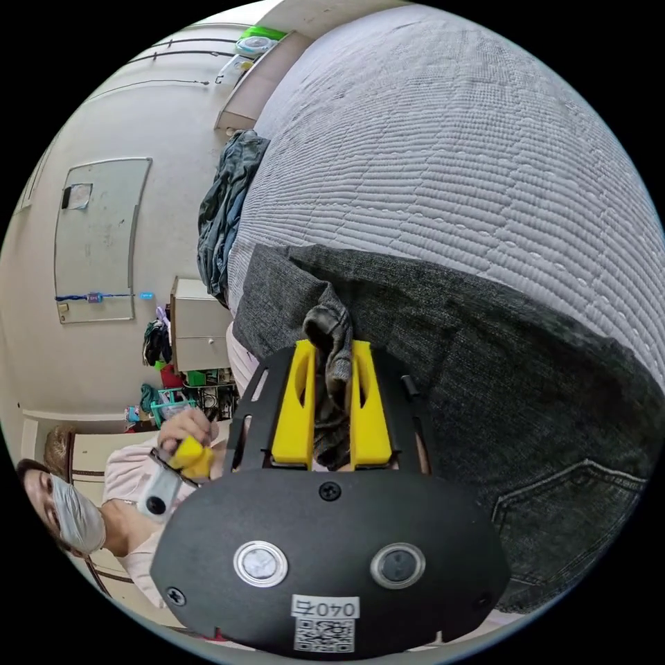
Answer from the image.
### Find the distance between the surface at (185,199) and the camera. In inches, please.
40.0 in.

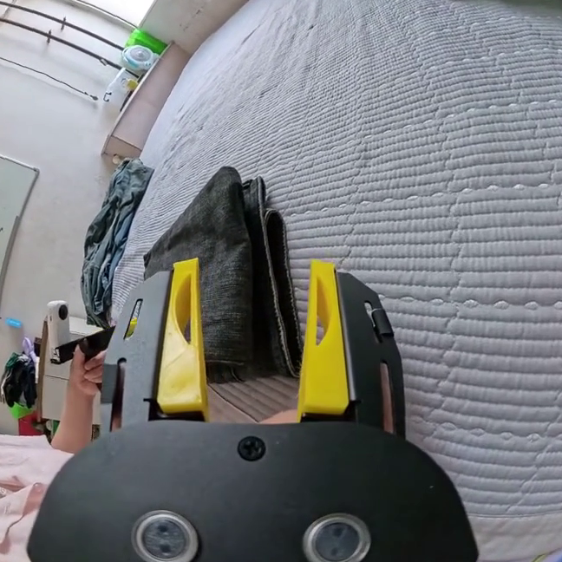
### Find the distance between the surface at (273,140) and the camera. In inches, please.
11.8 in.

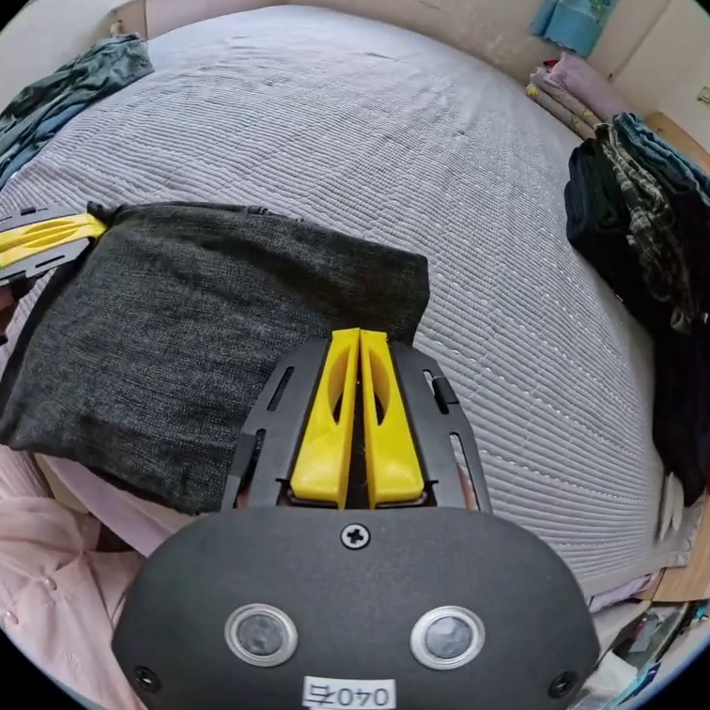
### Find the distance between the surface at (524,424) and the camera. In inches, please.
8.9 in.

